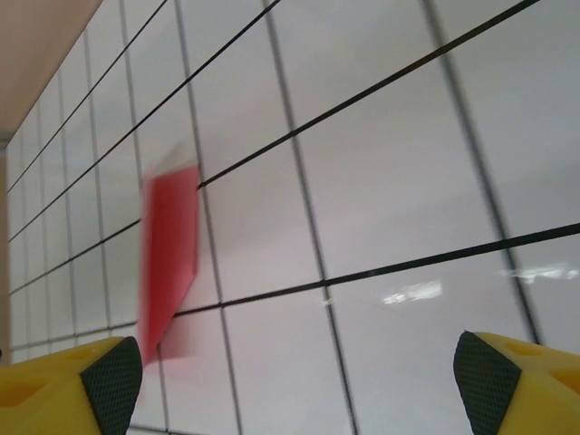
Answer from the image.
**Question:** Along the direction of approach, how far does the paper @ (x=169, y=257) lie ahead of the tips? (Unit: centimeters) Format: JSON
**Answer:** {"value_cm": 20.9}

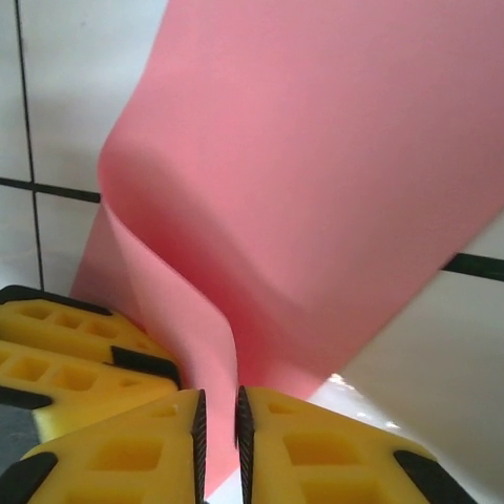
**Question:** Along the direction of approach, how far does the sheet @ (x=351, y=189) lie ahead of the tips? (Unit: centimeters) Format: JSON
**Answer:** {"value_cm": 1.8}

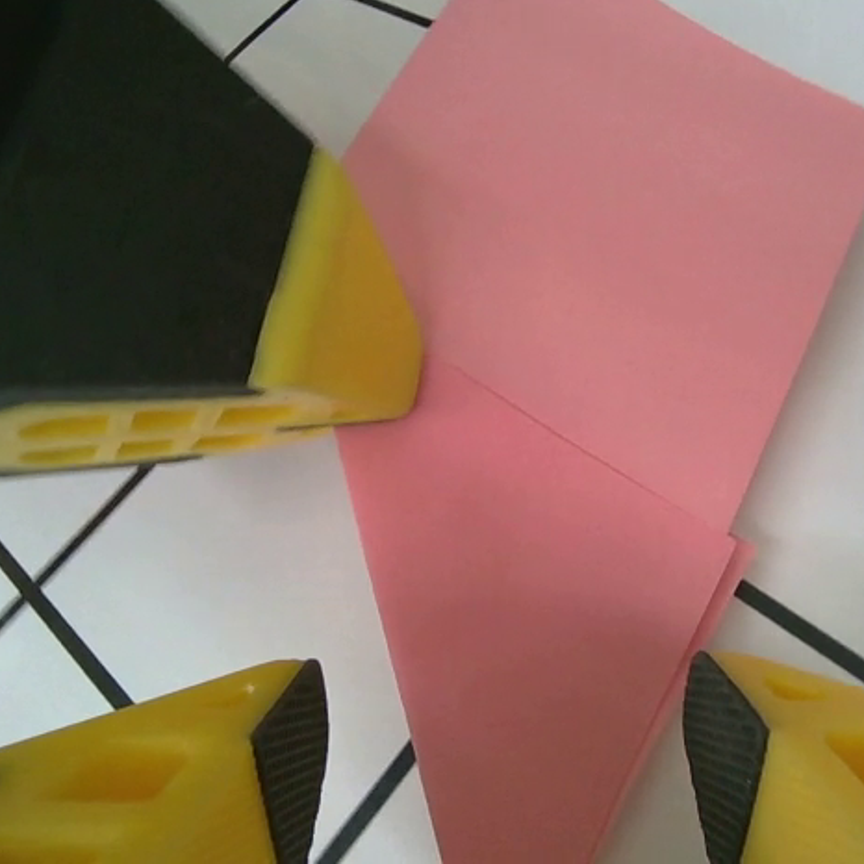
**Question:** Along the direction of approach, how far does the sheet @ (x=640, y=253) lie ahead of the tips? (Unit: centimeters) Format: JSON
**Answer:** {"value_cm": 8.2}

